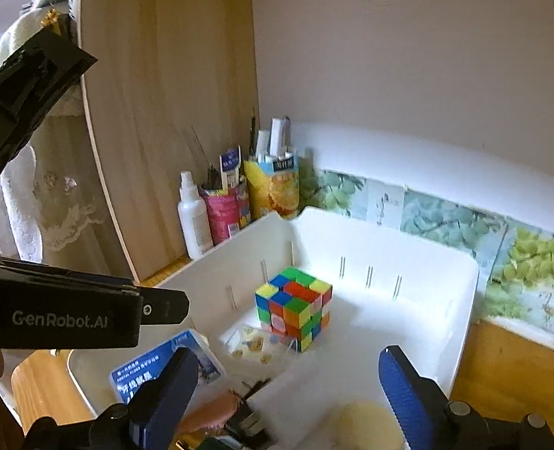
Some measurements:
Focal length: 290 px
Input: How much farther from the camera is the colourful puzzle cube at pixel (292, 305) than the pale round sponge at pixel (368, 429)? No need to be exact.
Output: Around 9 centimetres deeper.
Input: From where this photo was taken, how far away is the yellow carton holder at pixel (273, 186)? No need to be exact.
Output: Looks like 43 centimetres.
Input: Does the white spray bottle at pixel (193, 216) appear closer to the camera than the gold cap at pixel (184, 448) in this picture? (yes/no)
Output: No.
